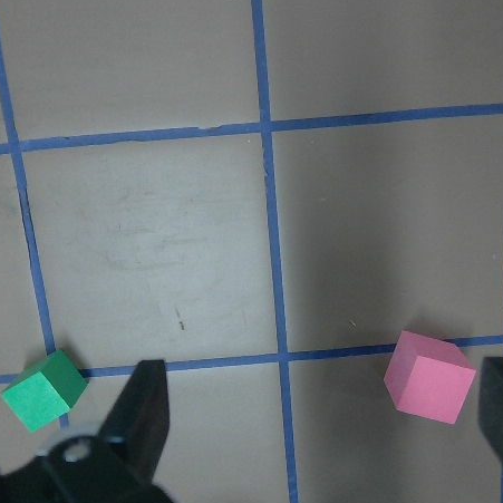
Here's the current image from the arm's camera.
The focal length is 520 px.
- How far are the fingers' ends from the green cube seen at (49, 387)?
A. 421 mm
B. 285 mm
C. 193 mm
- A
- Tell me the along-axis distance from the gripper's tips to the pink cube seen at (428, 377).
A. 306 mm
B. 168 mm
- A
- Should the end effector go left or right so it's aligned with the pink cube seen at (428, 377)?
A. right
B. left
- A
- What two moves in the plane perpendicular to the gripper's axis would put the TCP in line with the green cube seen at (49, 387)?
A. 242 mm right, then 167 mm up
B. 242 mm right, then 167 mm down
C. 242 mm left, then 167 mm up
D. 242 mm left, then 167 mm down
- D
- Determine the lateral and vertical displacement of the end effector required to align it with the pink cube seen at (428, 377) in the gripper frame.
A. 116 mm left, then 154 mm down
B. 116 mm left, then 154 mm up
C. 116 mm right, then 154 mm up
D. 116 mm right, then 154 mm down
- D
